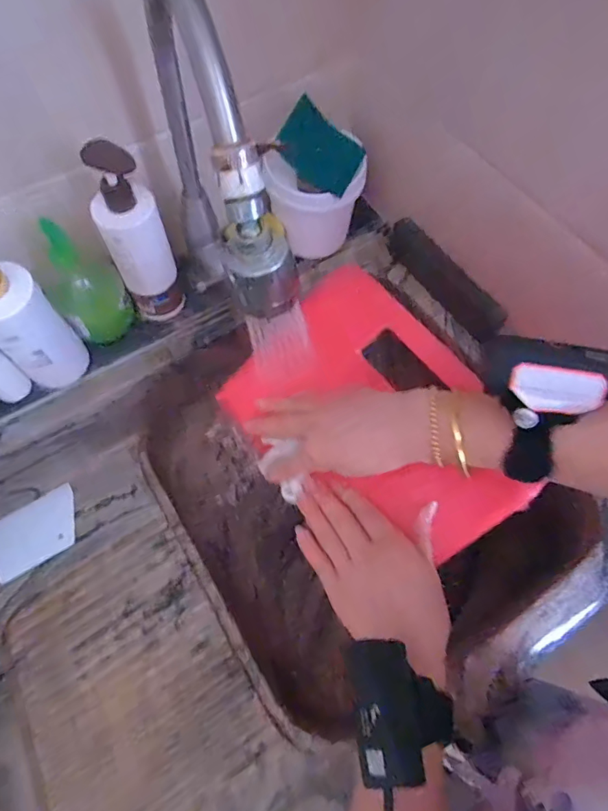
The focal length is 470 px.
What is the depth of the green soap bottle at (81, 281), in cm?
55.0
